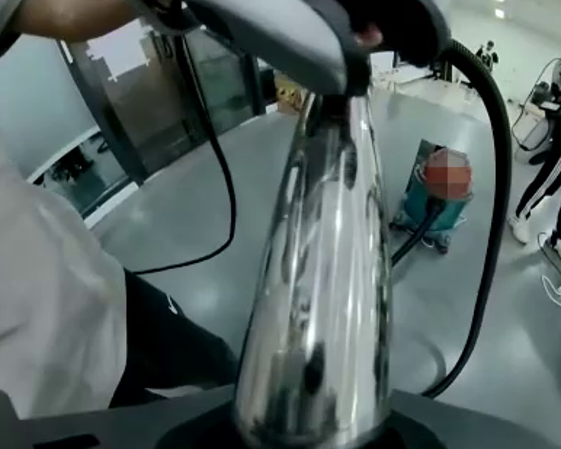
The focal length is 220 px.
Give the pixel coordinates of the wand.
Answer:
[319, 288]

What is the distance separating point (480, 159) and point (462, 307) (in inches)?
70.84

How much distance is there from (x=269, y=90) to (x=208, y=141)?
105.6 centimetres

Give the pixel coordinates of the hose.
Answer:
(500, 198)

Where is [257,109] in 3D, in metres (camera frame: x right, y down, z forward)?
(-0.299, -1.457, 2.745)

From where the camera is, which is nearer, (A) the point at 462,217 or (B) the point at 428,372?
(B) the point at 428,372

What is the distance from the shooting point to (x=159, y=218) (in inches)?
64.82

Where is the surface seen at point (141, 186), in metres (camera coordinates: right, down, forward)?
(-1.377, -0.416, 2.076)

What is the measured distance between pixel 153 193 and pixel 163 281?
1043mm

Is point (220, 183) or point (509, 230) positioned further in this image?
point (220, 183)

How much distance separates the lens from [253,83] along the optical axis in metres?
2.508

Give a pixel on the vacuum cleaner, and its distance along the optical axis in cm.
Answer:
(442,185), 87.4 cm

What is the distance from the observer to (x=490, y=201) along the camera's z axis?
4.186 feet

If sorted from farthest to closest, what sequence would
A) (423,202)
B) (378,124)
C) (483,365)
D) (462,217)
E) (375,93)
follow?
(375,93)
(378,124)
(462,217)
(423,202)
(483,365)

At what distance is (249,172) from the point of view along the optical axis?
1.862 metres

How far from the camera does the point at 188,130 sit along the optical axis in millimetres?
2281

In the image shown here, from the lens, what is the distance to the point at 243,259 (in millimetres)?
1223

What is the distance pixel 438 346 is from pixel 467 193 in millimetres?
742

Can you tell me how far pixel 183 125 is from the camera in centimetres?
222.6

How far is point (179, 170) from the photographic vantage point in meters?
2.126
